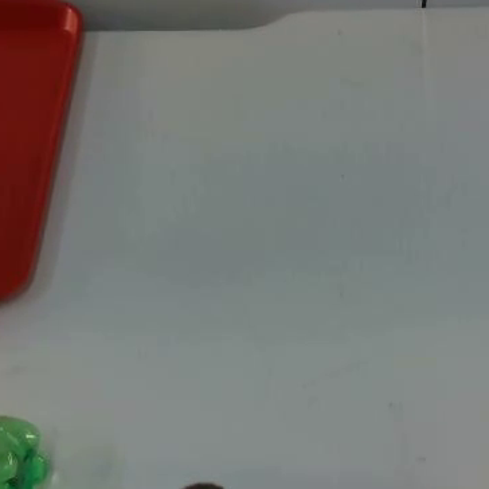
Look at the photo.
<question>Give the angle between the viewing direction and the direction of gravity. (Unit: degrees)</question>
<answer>45°.</answer>
